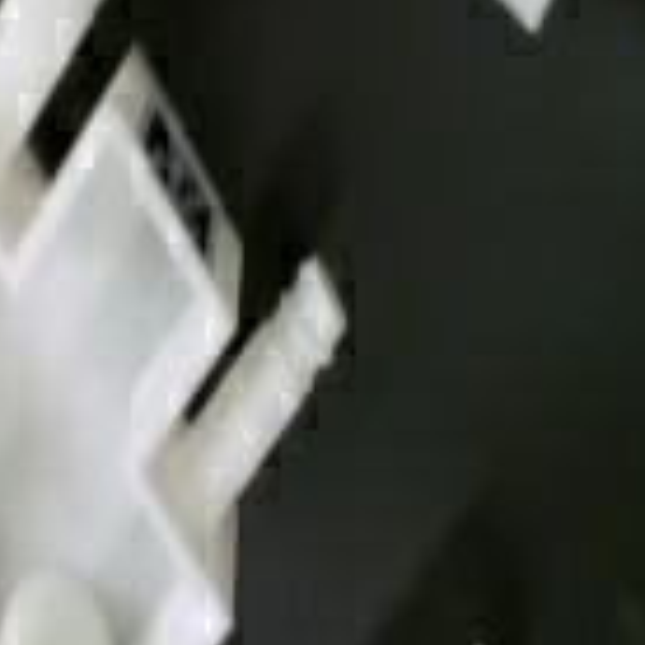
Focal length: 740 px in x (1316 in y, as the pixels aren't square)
> Could you tell me how far apart pixel <465, 469> and pixel <250, 385> really are?
(1) 4.3cm (2) 2.8cm (3) 6.5cm
(3)
> Which is the more faraway one, pixel <465, 469> or pixel <250, 385>?
(1) pixel <250, 385> (2) pixel <465, 469>
(2)
> What's the depth to pixel <165, 226>?
(1) 15.2cm (2) 8.4cm (3) 2.6cm (4) 4.7cm
(1)
> Checking: how far is pixel <137, 558> from pixel <165, 226>?
(1) 7.0cm (2) 3.4cm
(1)
> Between pixel <179, 217> and pixel <137, 558>, which is nearer the lens?
(1) pixel <137, 558> (2) pixel <179, 217>
(2)
> What distance separates pixel <245, 2> from the camera?
(1) 8.9cm (2) 4.5cm (3) 17.4cm (4) 34.1cm
(3)
> What's the camera's distance to pixel <7, 86>?
(1) 15.5cm (2) 28.7cm (3) 4.5cm (4) 8.3cm
(1)
